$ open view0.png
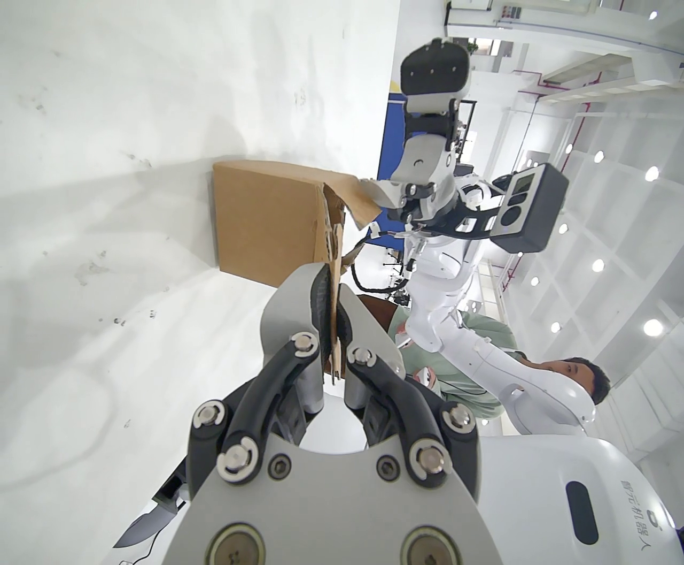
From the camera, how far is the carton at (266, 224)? 17.5 centimeters
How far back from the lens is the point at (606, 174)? 380.8 centimeters
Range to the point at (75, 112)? 9.8 centimeters
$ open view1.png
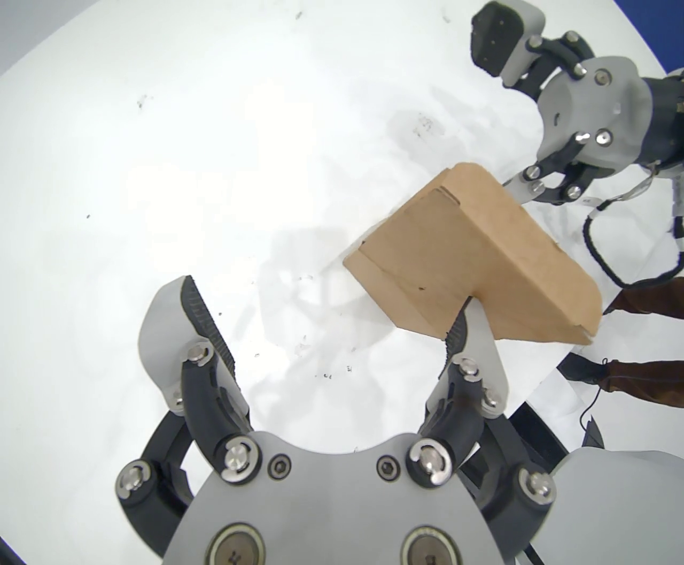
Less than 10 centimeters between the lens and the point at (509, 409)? nope
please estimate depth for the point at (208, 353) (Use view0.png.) 22.4 centimeters
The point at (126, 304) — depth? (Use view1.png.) 21.1 centimeters
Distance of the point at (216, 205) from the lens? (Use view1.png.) 22.3 centimeters
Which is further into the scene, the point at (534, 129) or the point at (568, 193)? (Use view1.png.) the point at (534, 129)
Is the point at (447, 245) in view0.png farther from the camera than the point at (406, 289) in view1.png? yep
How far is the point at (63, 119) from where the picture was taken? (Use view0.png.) 9.5 centimeters
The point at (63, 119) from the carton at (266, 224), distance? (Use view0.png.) 10.8 centimeters
